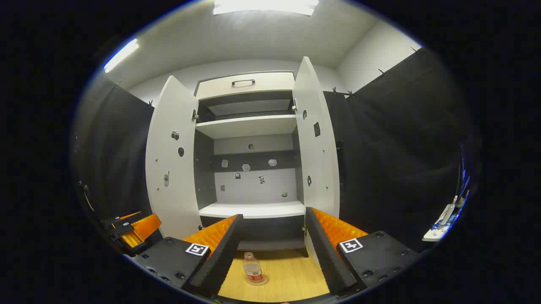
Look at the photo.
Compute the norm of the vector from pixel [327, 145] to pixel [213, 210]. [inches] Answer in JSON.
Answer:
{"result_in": 24.4}
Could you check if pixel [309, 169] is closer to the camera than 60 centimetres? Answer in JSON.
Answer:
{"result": true}
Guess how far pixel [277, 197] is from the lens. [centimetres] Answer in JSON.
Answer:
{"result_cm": 79.1}
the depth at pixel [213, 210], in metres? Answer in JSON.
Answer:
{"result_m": 0.592}
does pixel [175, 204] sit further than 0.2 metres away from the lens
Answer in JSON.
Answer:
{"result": true}
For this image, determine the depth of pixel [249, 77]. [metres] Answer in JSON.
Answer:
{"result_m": 0.594}
